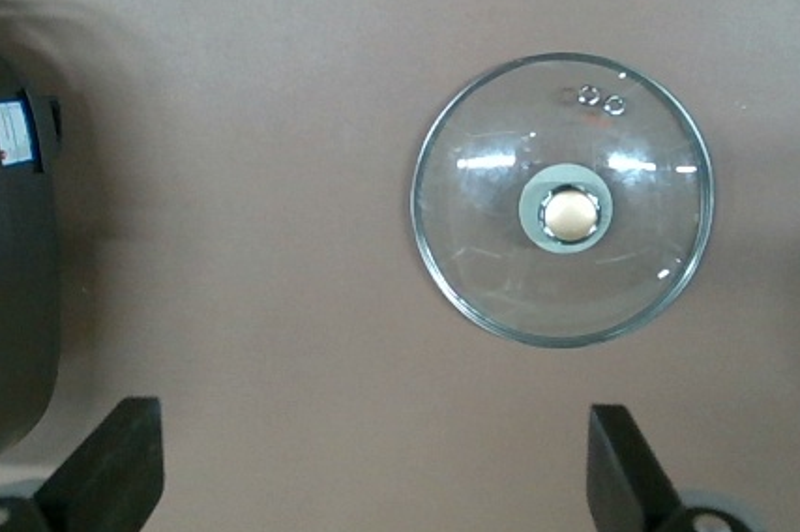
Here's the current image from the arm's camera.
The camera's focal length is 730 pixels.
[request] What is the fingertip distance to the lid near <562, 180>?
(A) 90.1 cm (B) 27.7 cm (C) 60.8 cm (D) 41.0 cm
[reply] (D)
